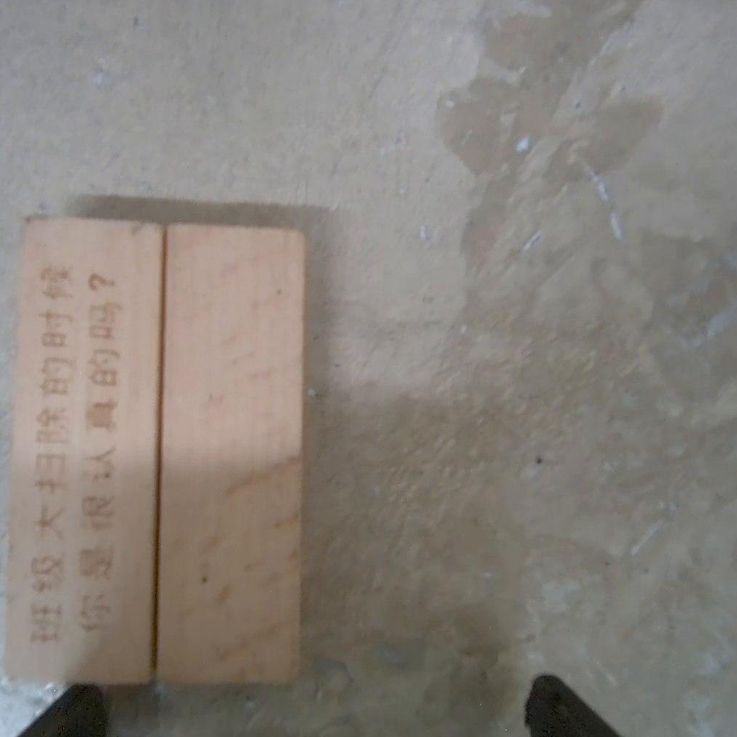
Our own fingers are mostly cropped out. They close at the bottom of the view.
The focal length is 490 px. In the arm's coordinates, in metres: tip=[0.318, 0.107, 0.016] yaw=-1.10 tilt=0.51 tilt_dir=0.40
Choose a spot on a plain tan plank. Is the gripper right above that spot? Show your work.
Plain tan plank: at (234, 280)
Where the gripper would land: (306, 692)
Gap right in the image ≈ -0.014 m
Gap up in the image ≈ 0.074 m
Image right, in the arm's axes = (cos(yaw), sin(yaw)) = (cos(-1.10), sin(-1.10)) = (0.454, -0.891)
Image up, in the arm's axes = (-sin(yaw), cos(yaw)) = (0.891, 0.454)
Move = gap right · image right + gap up · image up = -0.014 · (0.454, -0.891) + 0.074 · (0.891, 0.454) = (0.060, 0.046) m
Goal = tip + move = (0.318, 0.107) + (0.060, 0.046) = (0.378, 0.153) m
Length of the move = √(0.060² + 0.046²) = 0.076 m
Lined up (within 0.02 m)? 0.076 ≥ 0.02, so no
